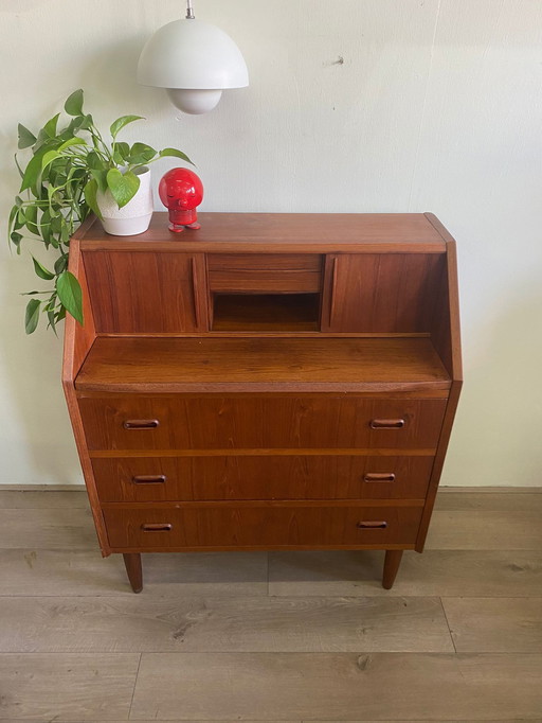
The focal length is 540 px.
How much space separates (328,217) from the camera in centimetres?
147

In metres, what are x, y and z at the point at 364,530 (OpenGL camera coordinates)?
(0.26, -0.47, -1.50)

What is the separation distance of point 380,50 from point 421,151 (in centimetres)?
27

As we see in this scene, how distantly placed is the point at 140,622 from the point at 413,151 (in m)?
1.54

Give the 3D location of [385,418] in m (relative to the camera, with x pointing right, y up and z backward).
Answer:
(0.28, -0.14, -1.30)

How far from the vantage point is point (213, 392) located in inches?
49.2

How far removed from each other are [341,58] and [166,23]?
43 cm

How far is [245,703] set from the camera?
1393 millimetres

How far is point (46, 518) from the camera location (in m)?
1.90

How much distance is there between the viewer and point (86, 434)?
130cm

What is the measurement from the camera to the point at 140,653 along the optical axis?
1496mm

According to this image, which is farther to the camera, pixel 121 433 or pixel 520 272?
pixel 520 272

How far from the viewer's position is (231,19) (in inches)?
51.0

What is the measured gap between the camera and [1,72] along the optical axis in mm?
1341

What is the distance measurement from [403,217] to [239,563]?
1180mm

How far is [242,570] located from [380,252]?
3.56 feet

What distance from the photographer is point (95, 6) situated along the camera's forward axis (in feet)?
4.21

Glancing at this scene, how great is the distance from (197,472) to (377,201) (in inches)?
35.1

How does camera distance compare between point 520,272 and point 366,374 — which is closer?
point 366,374

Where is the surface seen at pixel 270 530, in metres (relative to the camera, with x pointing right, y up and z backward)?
(0.00, -0.47, -1.50)
